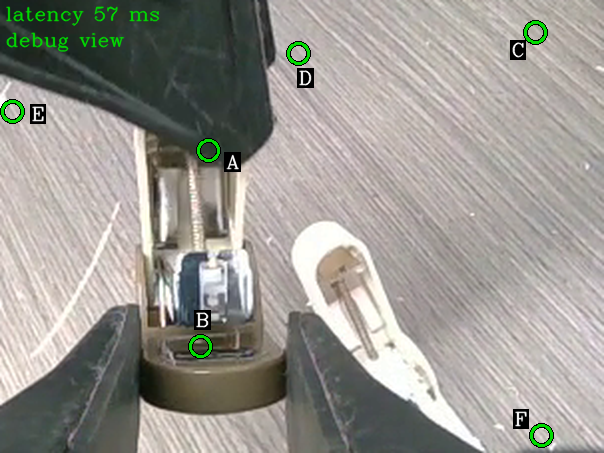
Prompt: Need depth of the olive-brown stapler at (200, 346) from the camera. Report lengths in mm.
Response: Around 133 millimeters.

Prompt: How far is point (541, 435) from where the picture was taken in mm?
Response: Roughly 288 millimeters.

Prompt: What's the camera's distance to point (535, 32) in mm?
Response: It's roughly 380 millimeters from the lens.

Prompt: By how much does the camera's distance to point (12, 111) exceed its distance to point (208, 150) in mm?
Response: Point (12, 111) sits 254 millimeters further back.

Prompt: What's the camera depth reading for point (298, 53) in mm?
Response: About 389 millimeters from the camera.

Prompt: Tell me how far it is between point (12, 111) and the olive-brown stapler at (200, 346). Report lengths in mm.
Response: Close to 297 millimeters.

